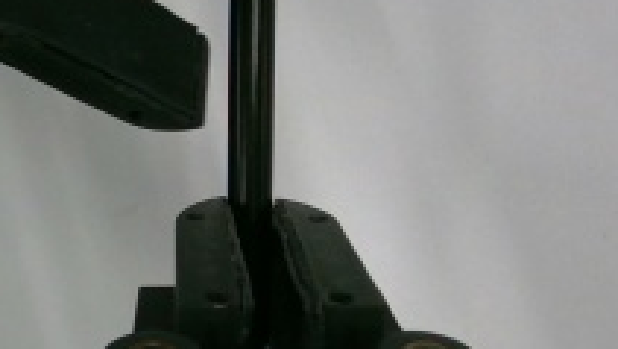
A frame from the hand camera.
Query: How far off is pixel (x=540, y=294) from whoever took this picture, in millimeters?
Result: Somewhere near 187 mm.
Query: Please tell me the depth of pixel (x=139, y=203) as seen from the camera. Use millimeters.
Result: I'd estimate 193 mm.
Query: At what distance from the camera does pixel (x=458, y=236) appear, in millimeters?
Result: Pixel (x=458, y=236) sits about 190 mm away.
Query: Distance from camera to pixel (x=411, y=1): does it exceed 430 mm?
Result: No.
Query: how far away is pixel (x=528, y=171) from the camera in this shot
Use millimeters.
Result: 193 mm.
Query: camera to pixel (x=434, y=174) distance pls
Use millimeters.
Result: Roughly 193 mm.
